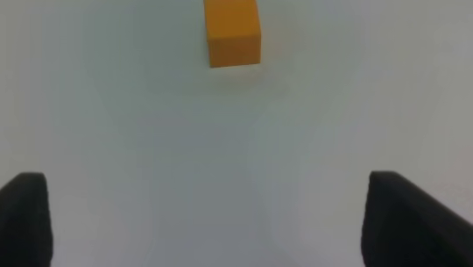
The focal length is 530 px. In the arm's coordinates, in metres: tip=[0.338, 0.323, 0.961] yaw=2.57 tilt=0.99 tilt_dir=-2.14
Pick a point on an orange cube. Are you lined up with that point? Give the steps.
Orange cube: pixel (232, 29)
Going straight down, the gripper lands: below the picture
Offset right in the picture ~ 0.023 m
Offset up in the picture ~ 0.187 m
Picture right, in the arm's axes = (cos(yaw), sin(yaw)) = (cos(2.57), sin(2.57)) = (-0.841, 0.541)
Picture up, in the arm's axes = (-sin(yaw), cos(yaw)) = (-0.541, -0.841)
Move = offset right * picture right + offset up * picture up = 0.023 * (-0.841, 0.541) + 0.187 * (-0.541, -0.841) = (-0.121, -0.145) m
New position = tip + move = (0.338, 0.323) + (-0.121, -0.145) = (0.217, 0.178) m
Distance to move = sqrt((-0.121)**2 + (-0.145)**2) = 0.189 m
Lined up (within 0.02 m)? 0.189 >= 0.02, so no
